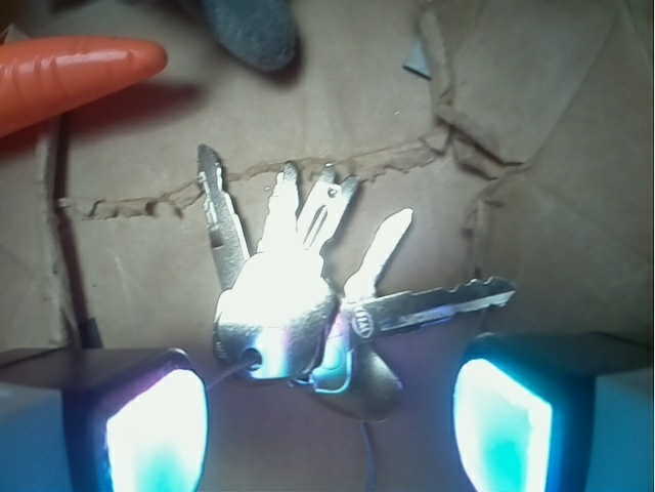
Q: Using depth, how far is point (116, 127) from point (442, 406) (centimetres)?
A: 11.0 centimeters
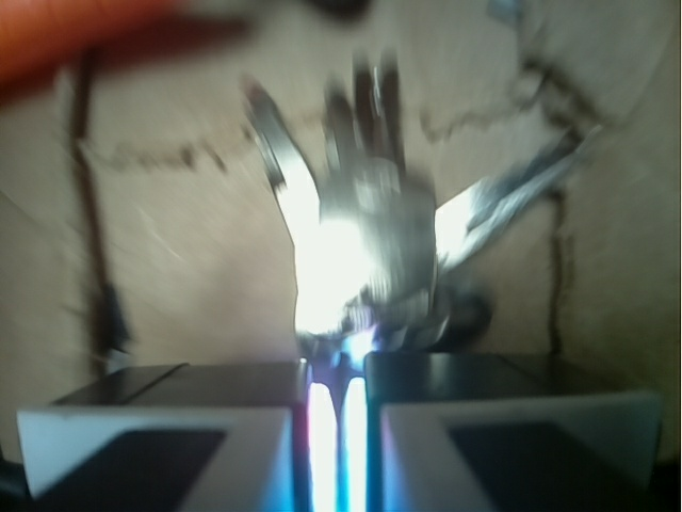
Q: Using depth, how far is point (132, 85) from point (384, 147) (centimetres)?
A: 6.2 centimeters
